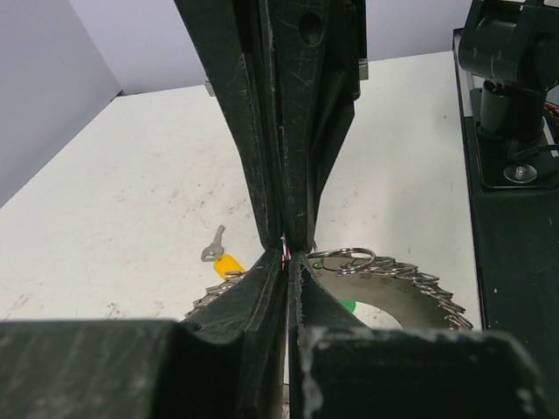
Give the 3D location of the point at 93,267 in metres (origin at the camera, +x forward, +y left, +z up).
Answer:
(0.466, 0.224, -0.070)

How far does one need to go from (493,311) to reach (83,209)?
539 millimetres

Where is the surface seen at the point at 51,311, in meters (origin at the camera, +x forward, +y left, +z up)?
(0.431, 0.253, -0.114)

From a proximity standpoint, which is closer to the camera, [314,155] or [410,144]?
[314,155]

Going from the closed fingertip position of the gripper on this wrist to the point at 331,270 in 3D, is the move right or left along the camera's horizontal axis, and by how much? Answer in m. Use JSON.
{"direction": "right", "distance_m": 0.018}

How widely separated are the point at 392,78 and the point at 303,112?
1.720 feet

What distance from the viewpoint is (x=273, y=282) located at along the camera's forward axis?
0.354ft

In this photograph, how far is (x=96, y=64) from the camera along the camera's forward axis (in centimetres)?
86.3

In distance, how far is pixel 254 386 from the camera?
6.9cm

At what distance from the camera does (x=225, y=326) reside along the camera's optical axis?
76mm

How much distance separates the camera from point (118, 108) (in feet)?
2.67

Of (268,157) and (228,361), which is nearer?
(228,361)

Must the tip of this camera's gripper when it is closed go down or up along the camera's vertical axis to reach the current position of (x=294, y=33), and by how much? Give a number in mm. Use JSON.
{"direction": "up", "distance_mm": 76}

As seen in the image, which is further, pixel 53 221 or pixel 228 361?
pixel 53 221

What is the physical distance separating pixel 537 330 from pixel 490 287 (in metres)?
0.05

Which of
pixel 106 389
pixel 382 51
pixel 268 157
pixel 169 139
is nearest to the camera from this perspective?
pixel 106 389

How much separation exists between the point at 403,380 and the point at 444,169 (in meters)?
0.43

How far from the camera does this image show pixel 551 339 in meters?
0.26

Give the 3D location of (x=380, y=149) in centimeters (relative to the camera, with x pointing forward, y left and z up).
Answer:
(47.3, -12.8, 7.6)

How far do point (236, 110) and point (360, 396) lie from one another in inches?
4.66

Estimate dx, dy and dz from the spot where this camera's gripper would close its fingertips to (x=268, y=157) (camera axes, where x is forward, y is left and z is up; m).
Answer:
(-0.012, 0.007, 0.037)

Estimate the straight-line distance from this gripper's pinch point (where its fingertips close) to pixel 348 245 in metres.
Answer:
0.24

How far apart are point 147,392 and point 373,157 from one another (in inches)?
18.10

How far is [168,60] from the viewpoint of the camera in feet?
2.75

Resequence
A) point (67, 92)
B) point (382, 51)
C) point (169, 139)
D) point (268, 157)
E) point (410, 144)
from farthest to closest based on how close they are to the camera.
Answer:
1. point (67, 92)
2. point (382, 51)
3. point (169, 139)
4. point (410, 144)
5. point (268, 157)

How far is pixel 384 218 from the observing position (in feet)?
1.28

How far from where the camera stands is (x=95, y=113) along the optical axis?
0.85 meters
